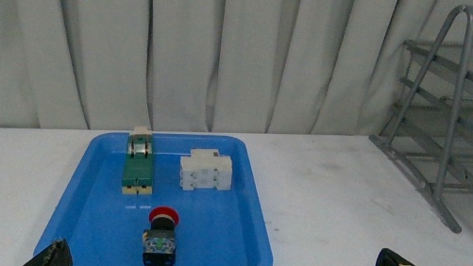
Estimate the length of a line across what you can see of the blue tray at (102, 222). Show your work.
Real size ≈ 26.2 cm
Edge pixels: (58, 203), (261, 209)
Size in pixels = √((261 − 58)² + (209 − 203)²) = 203 px
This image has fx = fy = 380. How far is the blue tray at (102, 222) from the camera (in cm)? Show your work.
Depth = focal length × real size / size in pixels = 380 × 26.2 / 203 = 49.0 cm
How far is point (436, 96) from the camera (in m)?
0.620
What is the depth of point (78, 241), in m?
0.476
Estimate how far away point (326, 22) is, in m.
0.618
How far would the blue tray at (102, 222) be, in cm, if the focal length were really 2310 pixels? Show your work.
Depth = focal length × real size / size in pixels = 2310 × 26.2 / 203 = 298.1 cm
